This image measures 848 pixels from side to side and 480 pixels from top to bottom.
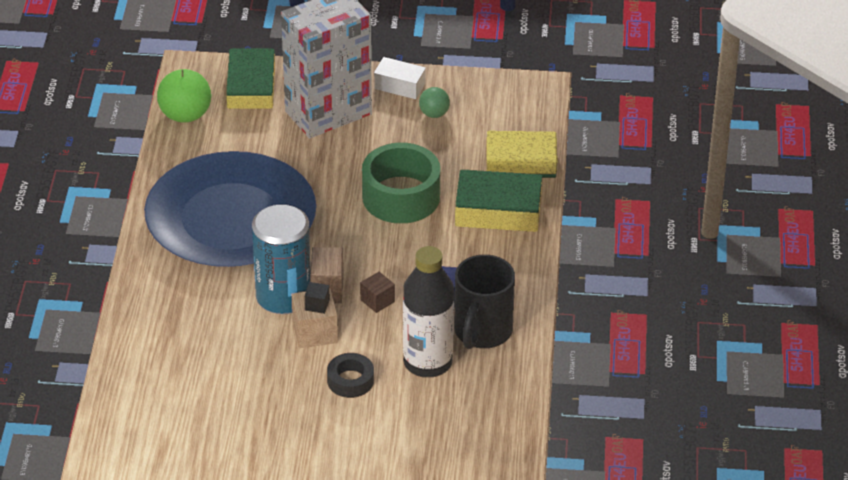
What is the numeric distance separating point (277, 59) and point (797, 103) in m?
1.400

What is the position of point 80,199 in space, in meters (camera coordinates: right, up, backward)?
(-0.570, 0.067, -4.422)

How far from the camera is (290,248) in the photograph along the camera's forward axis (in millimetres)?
3071

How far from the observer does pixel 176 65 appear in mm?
3483

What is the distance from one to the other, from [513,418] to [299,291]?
11.90 inches

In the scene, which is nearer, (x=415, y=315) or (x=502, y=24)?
(x=415, y=315)

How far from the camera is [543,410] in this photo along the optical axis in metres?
3.035

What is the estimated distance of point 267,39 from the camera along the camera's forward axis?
4735 mm

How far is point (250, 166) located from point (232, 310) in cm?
24.3

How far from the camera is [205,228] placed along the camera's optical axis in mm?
3248

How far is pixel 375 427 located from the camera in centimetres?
301.4

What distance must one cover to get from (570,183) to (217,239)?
1.325 m

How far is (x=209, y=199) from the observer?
129.40 inches

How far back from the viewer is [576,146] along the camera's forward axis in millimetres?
4528

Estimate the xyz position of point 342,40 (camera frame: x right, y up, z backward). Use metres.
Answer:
(-0.101, 0.247, -3.302)

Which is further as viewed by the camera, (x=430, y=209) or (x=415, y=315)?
(x=430, y=209)

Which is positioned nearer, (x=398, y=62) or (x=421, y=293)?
(x=421, y=293)
